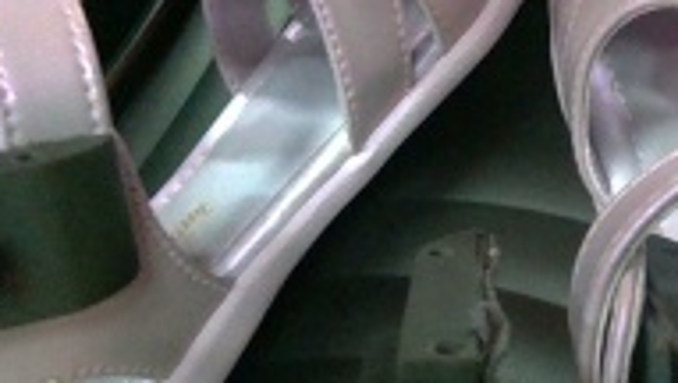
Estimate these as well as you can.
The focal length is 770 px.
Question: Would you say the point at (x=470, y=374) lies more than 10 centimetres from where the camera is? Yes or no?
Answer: No

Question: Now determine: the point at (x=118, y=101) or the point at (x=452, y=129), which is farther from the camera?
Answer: The point at (x=118, y=101)

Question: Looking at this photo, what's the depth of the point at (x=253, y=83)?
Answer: 19.0 centimetres

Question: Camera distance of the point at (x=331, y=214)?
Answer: 15.4 centimetres

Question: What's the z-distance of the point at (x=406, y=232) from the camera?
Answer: 16.9 centimetres

